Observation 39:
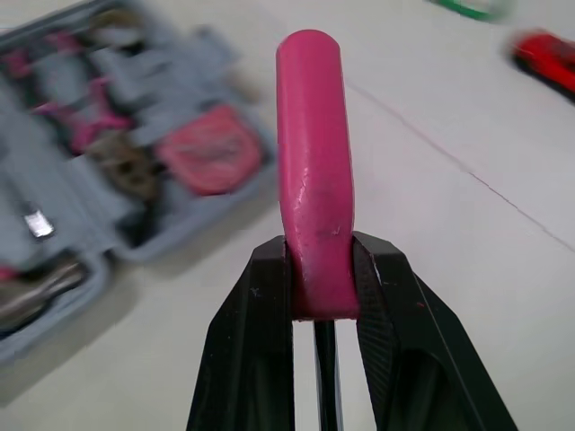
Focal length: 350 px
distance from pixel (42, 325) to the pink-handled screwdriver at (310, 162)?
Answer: approximately 17.0 cm
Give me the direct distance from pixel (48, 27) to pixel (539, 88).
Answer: approximately 41.0 cm
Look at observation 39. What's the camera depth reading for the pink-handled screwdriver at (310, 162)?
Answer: approximately 9.5 cm
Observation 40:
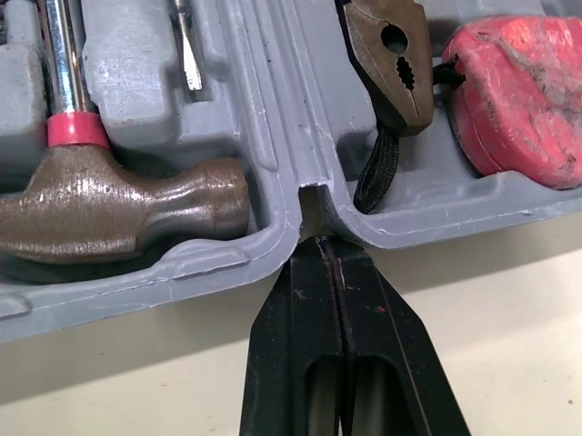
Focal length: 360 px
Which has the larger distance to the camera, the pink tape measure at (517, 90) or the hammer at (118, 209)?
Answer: the pink tape measure
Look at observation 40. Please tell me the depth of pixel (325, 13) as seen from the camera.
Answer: approximately 9.7 cm
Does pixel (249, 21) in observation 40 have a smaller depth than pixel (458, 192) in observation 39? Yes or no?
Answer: yes
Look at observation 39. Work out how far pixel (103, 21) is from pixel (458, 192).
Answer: approximately 30.1 cm
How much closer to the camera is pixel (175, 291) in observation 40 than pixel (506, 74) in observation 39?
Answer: 24.5 cm
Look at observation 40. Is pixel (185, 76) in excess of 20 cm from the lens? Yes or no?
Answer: no
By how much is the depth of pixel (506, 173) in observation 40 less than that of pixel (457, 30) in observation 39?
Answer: 23.4 cm
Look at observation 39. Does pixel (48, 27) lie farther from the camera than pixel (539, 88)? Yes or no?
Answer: no
